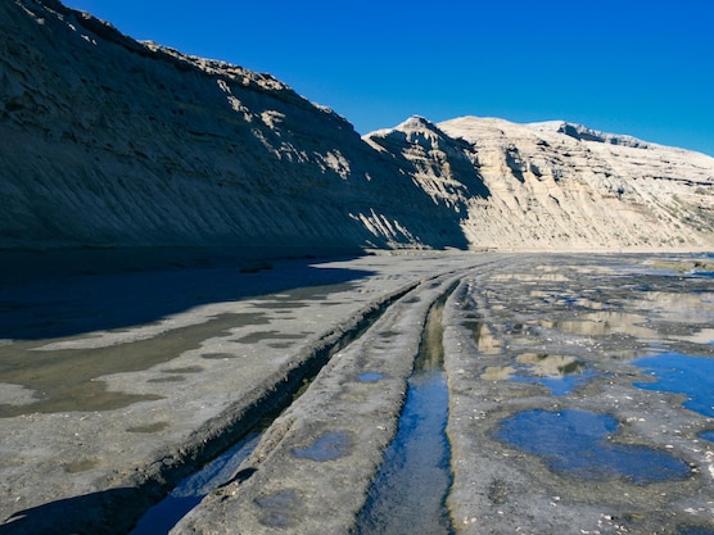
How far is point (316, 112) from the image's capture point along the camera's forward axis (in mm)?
61545

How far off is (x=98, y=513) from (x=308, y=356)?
16.8ft

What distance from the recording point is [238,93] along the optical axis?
51244 millimetres

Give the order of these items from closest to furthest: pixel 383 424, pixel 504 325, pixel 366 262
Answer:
1. pixel 383 424
2. pixel 504 325
3. pixel 366 262

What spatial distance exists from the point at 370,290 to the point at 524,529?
52.3ft

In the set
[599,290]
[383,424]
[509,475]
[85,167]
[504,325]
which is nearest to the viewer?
[509,475]

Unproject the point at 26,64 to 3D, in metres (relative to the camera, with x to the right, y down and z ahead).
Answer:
(-16.41, -10.08, 27.50)

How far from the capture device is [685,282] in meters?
25.5

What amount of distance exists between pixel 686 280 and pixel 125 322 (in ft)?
87.2

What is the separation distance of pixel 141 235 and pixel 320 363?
74.4 ft

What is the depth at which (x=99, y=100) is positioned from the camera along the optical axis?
32.8 metres

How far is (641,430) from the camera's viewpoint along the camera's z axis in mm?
5377

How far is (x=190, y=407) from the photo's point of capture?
234 inches

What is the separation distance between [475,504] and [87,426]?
3.71 metres

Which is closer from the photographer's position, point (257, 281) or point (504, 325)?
point (504, 325)

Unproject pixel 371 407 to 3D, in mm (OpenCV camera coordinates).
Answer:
(171, 1604, 6244)

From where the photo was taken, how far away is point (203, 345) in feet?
30.7

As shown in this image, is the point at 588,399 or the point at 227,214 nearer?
the point at 588,399

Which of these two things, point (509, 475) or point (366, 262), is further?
point (366, 262)

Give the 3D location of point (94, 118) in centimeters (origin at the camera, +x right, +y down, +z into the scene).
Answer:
(-1490, -846, 3134)

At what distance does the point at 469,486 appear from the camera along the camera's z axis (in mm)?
4163

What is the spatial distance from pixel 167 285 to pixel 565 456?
55.5 ft

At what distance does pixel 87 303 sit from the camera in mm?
14423
